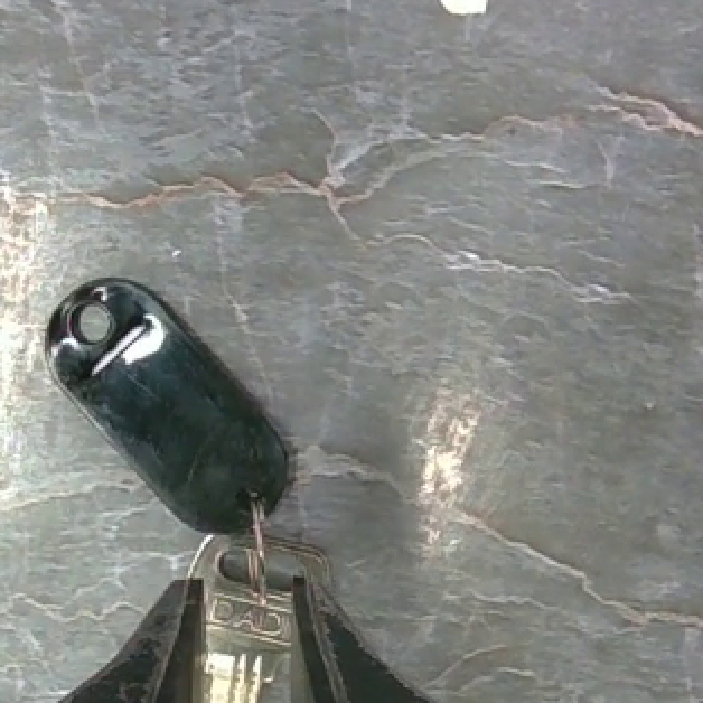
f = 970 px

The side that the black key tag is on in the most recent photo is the left.
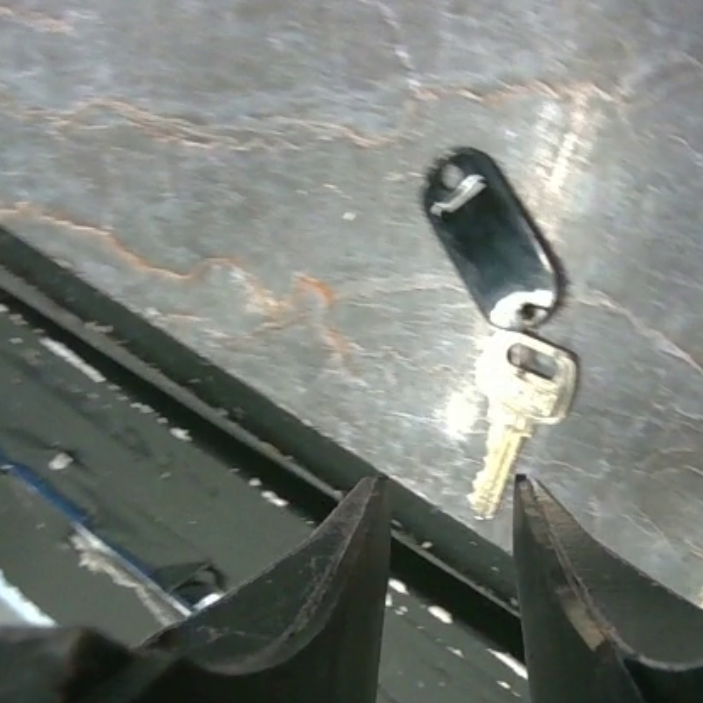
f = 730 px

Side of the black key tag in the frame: right.
